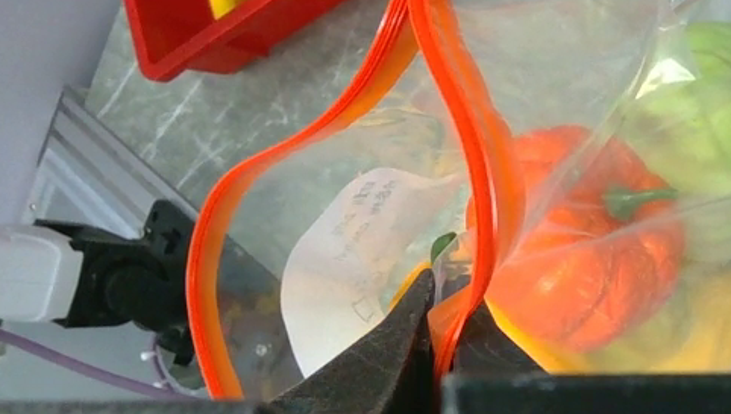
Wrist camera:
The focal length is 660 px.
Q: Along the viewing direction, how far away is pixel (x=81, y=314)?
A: 485 millimeters
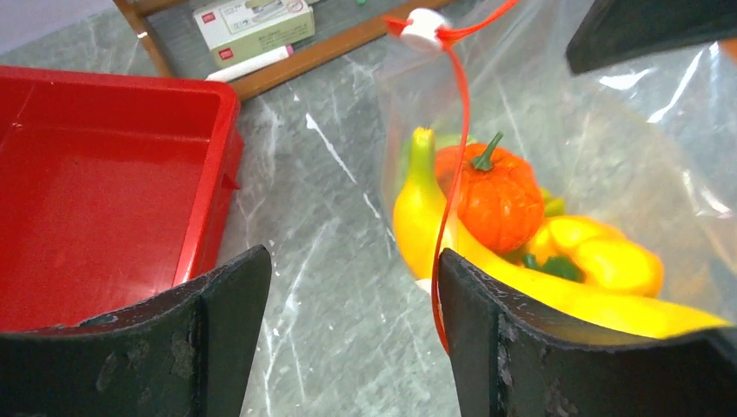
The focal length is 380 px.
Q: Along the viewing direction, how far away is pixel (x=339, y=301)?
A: 338 millimeters
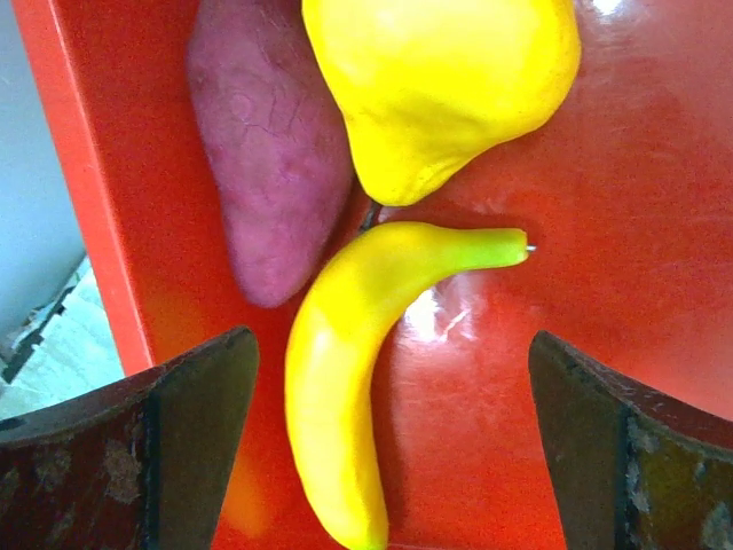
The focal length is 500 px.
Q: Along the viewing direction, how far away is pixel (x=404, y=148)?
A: 142 millimeters
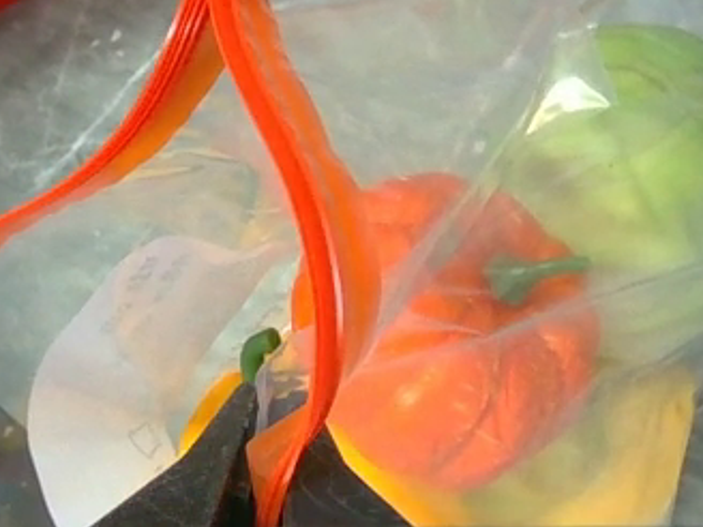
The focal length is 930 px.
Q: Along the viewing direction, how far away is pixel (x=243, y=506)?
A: 98 millimeters
